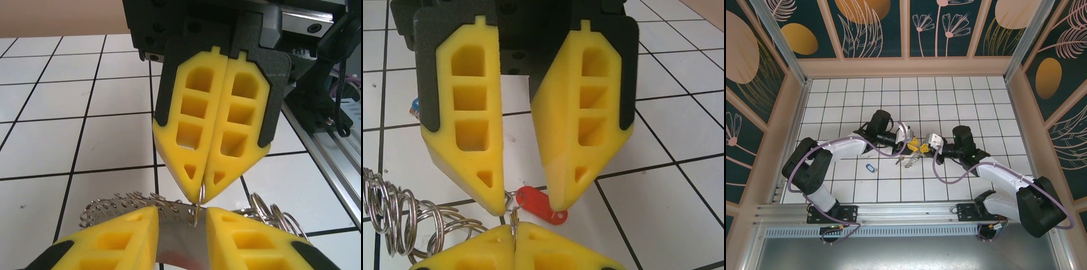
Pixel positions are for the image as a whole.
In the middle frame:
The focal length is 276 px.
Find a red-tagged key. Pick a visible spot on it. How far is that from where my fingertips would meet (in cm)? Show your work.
Where the fingertips would meet: at (515, 240), depth ≈ 9.3 cm
Red-tagged key: at (539, 206), depth ≈ 24.4 cm
Forward = object depth - fingertip depth = 24.4 - 9.3 = 15.1 cm
Right of the fingertips ≈ 2.4 cm
Down from the fingertips ≈ 2.6 cm
Straight-line distance = √(forward² + right² + down²) = √(15.1² + 2.4² + 2.6²) = 15.5 cm
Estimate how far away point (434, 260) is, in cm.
6.8
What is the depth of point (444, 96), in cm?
8.6
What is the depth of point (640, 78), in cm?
39.4
